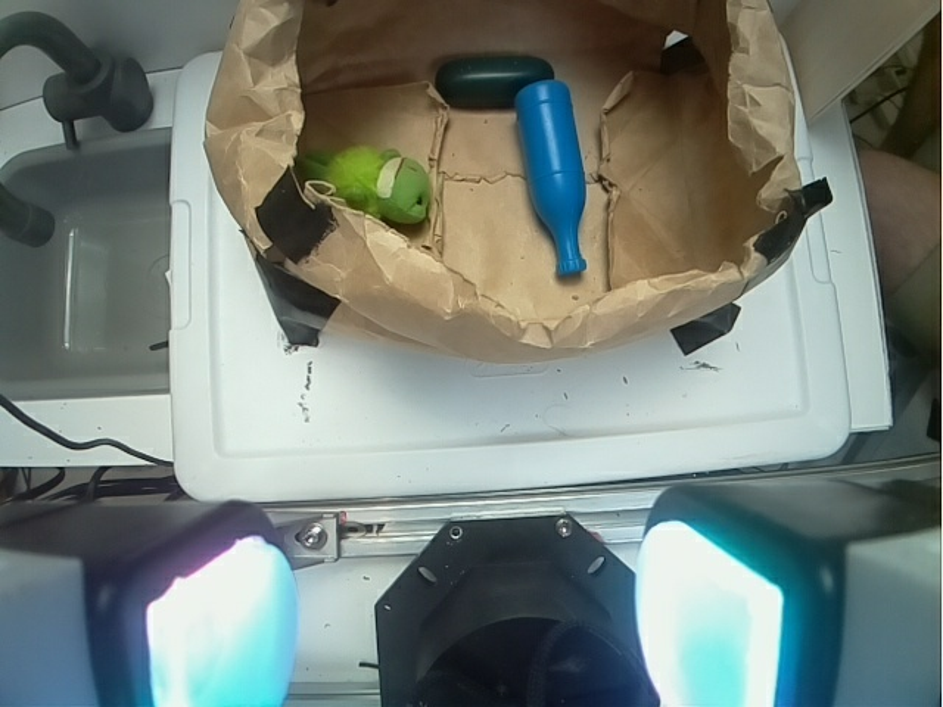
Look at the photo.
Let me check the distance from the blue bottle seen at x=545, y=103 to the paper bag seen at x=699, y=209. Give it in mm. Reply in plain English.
Roughly 114 millimeters in a straight line.

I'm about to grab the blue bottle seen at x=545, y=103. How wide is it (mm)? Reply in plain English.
Probably around 31 millimeters.

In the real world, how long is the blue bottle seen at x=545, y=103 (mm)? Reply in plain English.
I'd guess 111 millimeters.

